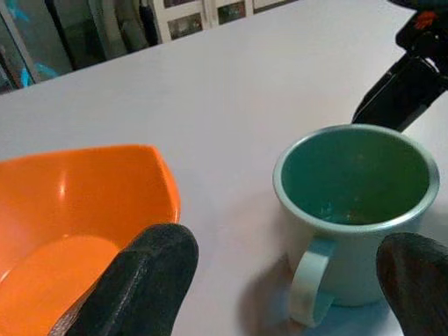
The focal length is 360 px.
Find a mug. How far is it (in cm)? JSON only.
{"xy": [353, 184], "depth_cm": 23.9}
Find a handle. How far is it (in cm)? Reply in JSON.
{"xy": [310, 303], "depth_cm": 17.5}
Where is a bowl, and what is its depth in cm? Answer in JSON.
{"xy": [54, 215], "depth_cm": 27.1}
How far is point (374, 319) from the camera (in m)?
0.205
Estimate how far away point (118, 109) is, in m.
0.452
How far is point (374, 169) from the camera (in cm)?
22.6
